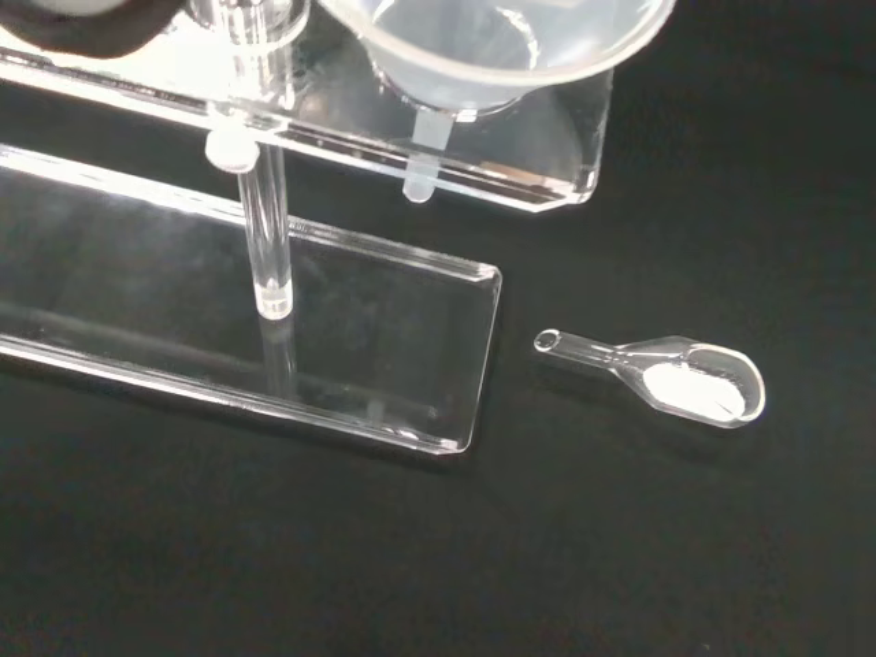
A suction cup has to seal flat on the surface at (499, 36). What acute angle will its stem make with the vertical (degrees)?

17

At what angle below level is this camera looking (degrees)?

64

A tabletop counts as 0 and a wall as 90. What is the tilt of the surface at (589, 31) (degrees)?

48

